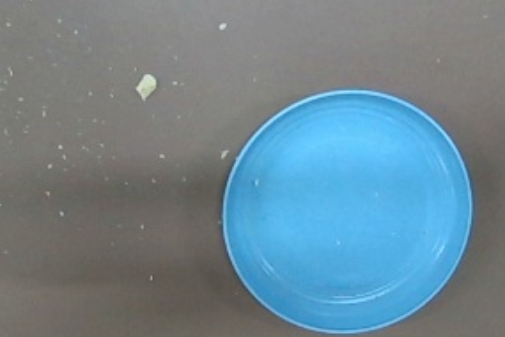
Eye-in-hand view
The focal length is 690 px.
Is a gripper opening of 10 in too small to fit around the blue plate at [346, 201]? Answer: No.
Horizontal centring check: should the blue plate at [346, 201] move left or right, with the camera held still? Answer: left
